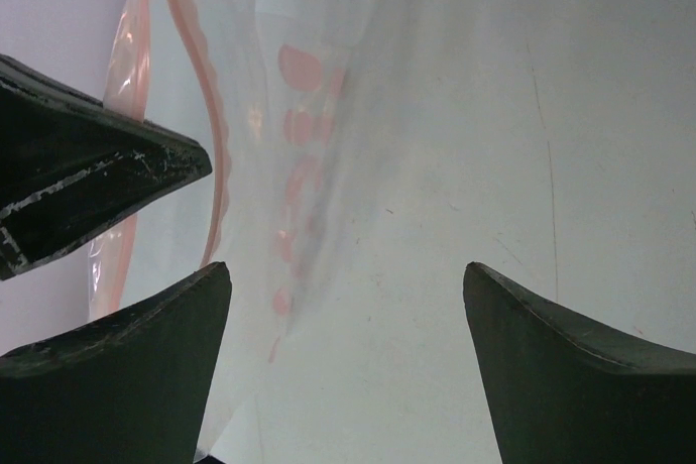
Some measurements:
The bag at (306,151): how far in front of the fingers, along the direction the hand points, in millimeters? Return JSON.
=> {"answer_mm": 230}
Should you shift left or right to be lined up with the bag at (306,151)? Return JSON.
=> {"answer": "left"}
